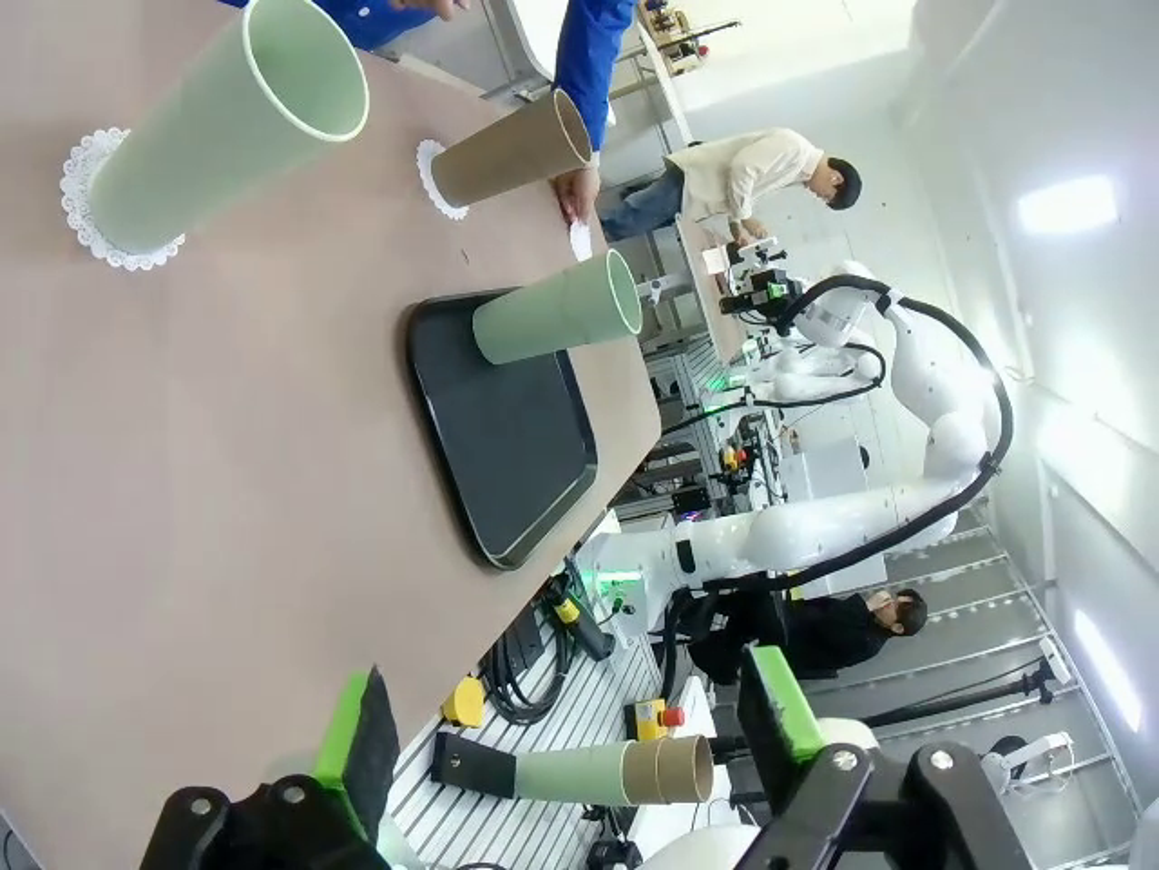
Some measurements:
Which side of the pale mint-green tapered tumbler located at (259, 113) do I nudge, left or right, so it ends up farther from the middle of the image?
Right.

When painting this scene from back to front, would the pale mint-green tapered tumbler be painted before the brown cup located at (536, 144)?
No.

If you cropped inward from the left edge of this photo, which would be cut off first, the pale mint-green tapered tumbler or the brown cup located at (536, 144)?
The pale mint-green tapered tumbler.

